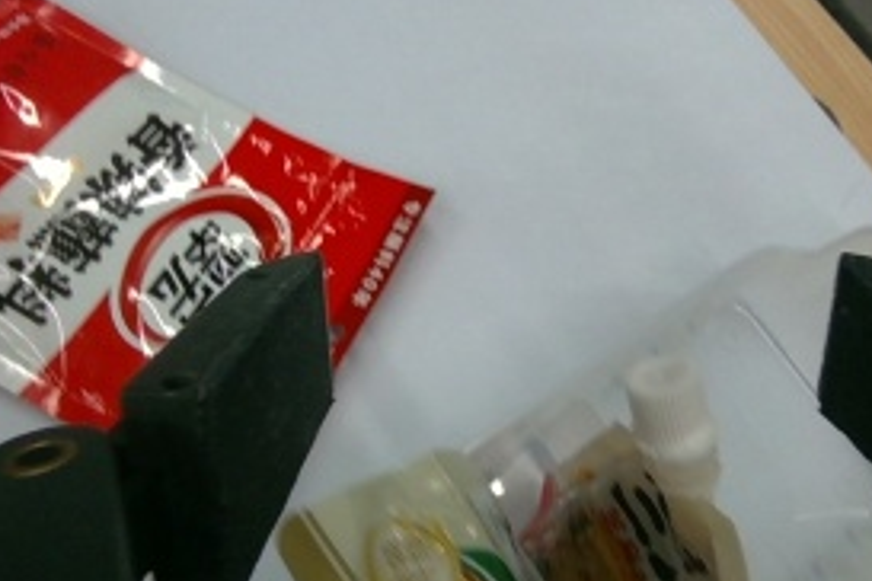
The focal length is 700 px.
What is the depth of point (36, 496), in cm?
5.6
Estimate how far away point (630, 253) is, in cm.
35.5
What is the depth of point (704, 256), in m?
0.363
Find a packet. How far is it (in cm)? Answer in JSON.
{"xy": [52, 225], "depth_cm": 29.2}
